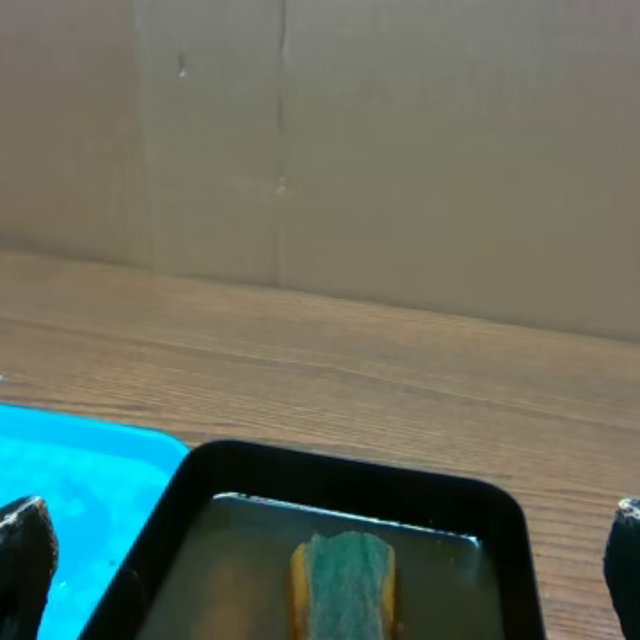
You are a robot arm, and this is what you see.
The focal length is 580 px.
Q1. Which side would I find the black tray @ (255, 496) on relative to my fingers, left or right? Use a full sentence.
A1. To center on the black tray @ (255, 496), the arm must translate left.

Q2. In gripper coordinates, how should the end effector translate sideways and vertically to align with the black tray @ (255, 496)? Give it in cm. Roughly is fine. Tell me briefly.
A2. Move the gripper 4 cm left and 17 cm down.

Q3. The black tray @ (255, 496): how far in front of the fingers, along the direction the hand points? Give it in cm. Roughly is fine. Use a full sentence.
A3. Projected onto the approach axis, the distance from the fingertips to the black tray @ (255, 496) comes to 20 cm.

